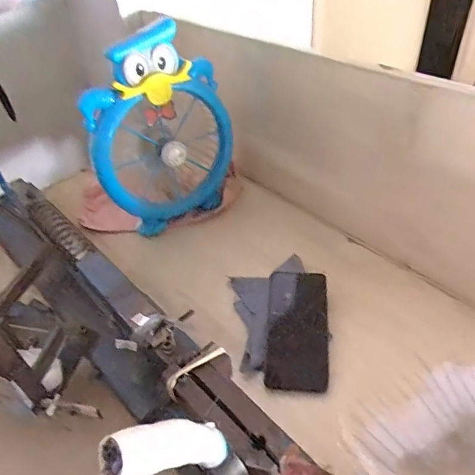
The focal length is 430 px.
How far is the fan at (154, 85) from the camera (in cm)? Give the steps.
Edges: (156, 18), (156, 235)
True span across the view: about 34.5 cm
Span in the image = 235 - 18 = 217 px
Distance = focal length * true span / span in the image = 430 * 34.5 / 217 = 68.4 cm
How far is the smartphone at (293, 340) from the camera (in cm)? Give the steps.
Edges: (300, 273), (295, 391)
True span across the view: about 15.2 cm
Span in the image = sqrt((300 - 295)^2 + (391 - 273)^2) = 118 px
Distance = focal length * true span / span in the image = 430 * 15.2 / 118 = 55.4 cm
